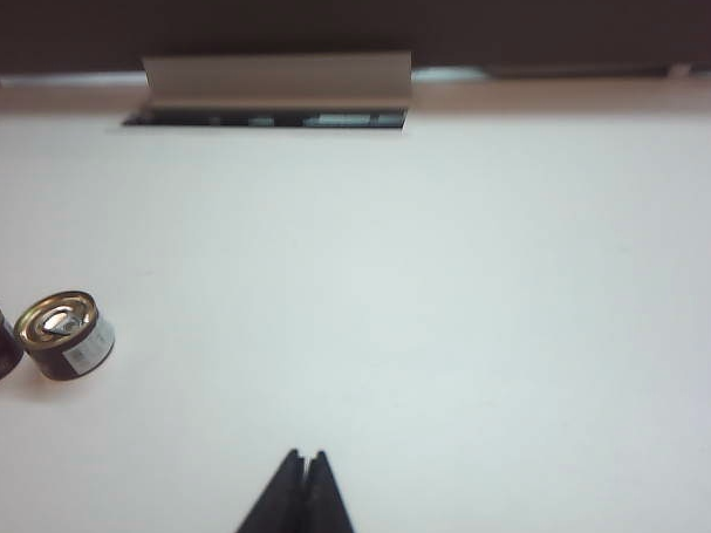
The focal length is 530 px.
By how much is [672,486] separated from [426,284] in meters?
0.200

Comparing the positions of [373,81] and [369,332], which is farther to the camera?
[373,81]

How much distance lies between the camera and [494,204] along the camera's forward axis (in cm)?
48.0

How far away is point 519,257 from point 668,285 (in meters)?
0.105

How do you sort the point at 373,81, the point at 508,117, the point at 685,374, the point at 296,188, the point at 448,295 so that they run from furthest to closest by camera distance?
the point at 373,81 → the point at 508,117 → the point at 296,188 → the point at 448,295 → the point at 685,374

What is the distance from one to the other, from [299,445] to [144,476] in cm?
9.1

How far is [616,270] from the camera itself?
40.1cm

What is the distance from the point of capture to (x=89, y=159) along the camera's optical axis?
62.9cm

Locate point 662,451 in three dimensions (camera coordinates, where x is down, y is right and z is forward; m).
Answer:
(0.101, 0.168, 0.292)

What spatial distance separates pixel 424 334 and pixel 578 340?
0.333 feet

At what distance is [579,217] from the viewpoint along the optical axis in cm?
45.4

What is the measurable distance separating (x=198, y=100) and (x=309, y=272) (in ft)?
1.371

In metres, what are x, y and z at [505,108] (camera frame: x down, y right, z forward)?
(-0.184, 0.175, 0.621)

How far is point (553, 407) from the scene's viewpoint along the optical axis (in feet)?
1.050

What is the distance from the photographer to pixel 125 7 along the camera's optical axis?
0.701 meters

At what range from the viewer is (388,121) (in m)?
0.628

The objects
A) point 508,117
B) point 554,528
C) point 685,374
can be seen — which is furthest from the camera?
point 508,117

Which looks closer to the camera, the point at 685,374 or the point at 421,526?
the point at 421,526

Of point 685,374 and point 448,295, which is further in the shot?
point 448,295

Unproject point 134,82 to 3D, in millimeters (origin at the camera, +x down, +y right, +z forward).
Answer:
(-277, -334, 809)

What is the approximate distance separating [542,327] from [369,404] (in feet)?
0.434

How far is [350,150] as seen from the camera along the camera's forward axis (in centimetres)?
58.3

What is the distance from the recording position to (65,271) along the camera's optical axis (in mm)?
471
